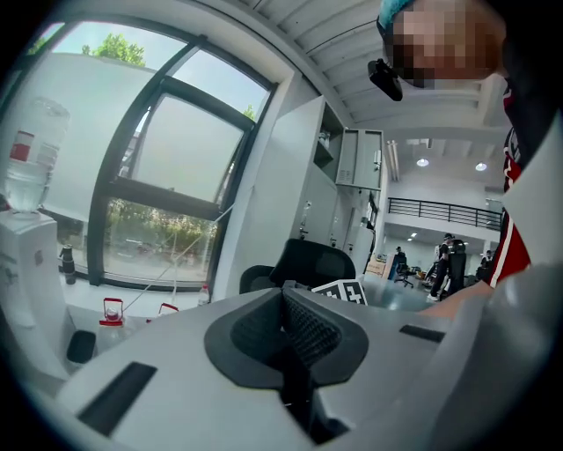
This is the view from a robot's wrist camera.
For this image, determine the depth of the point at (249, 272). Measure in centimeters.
I'd estimate 44.7 centimeters.
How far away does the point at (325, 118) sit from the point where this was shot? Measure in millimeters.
Maybe 714 millimeters.
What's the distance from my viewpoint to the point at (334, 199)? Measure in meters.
0.748 meters.
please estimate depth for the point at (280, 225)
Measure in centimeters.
Maybe 58.8 centimeters.
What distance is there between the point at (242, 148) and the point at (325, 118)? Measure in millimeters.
Just about 720 millimeters.
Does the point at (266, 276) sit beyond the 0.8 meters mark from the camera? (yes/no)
no
